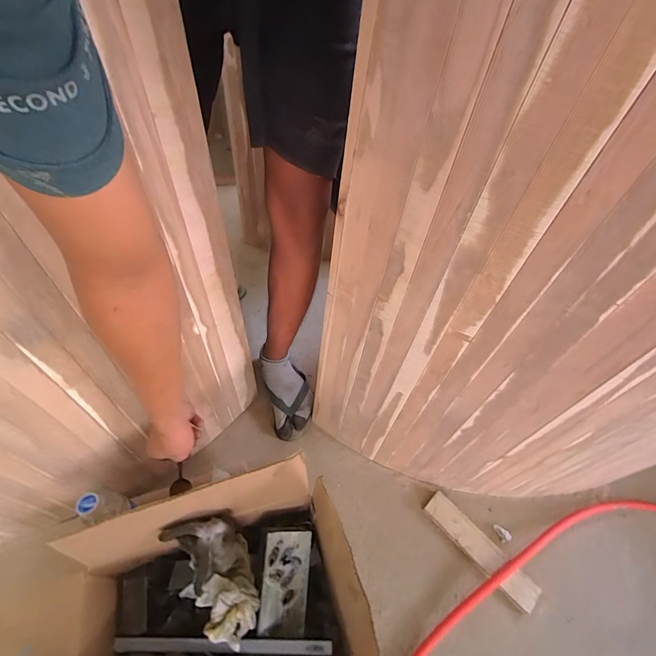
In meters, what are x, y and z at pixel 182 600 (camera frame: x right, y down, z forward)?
(-0.235, 0.439, 0.550)

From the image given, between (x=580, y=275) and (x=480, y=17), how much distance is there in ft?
0.700

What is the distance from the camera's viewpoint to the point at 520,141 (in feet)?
0.821

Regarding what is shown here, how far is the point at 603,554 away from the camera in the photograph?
0.707 metres

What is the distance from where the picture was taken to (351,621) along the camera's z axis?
1.483 ft

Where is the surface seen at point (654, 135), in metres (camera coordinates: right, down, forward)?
(0.208, -0.123, 0.219)

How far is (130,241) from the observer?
25.2 cm

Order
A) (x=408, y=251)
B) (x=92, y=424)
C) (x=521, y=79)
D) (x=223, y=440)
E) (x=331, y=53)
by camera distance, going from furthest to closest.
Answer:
(x=223, y=440) > (x=92, y=424) > (x=331, y=53) > (x=408, y=251) > (x=521, y=79)

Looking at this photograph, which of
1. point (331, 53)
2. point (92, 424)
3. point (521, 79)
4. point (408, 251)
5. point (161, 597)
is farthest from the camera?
point (161, 597)

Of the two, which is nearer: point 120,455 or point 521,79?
point 521,79

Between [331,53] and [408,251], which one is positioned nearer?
[408,251]

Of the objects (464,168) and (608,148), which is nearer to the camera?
(608,148)

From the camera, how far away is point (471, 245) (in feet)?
1.052

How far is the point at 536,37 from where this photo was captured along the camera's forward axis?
8.32 inches

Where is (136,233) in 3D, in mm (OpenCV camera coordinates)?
(-142, -70, 254)

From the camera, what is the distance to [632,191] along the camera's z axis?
9.59 inches

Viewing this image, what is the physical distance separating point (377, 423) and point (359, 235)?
392 millimetres

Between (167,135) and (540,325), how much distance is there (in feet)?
1.410

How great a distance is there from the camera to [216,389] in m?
0.686

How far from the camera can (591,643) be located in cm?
59.3

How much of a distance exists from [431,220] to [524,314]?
0.138 m

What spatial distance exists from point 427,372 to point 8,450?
1.833 ft

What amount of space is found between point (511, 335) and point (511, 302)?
0.048 metres
